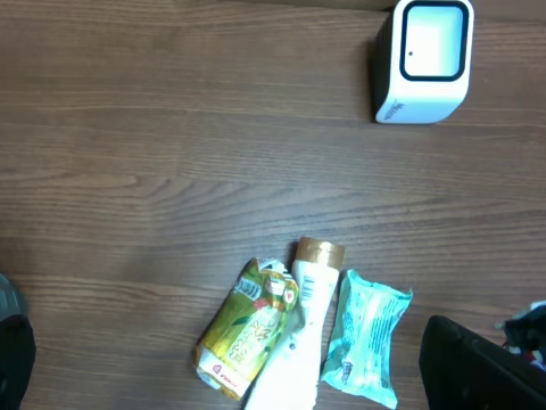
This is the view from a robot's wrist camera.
Picture-wise, does getting the white barcode scanner at (422, 50) to the packet at (236, 345) require moving it down or up?
Answer: down
Could you check if the white barcode scanner at (422, 50) is to the left or right of the gold cap at (322, 252) in this image?
Answer: right
Answer right or left: where is the gold cap at (322, 252) relative to the packet at (236, 345) in the photo?
Answer: right
Picture-wise, does getting the packet at (236, 345) to the gold cap at (322, 252) require moving it down or up?
Answer: up
Given a maximum jaw aperture of 13cm, is the packet at (236, 345) narrow enough to be grasped between the jaws?
Answer: yes
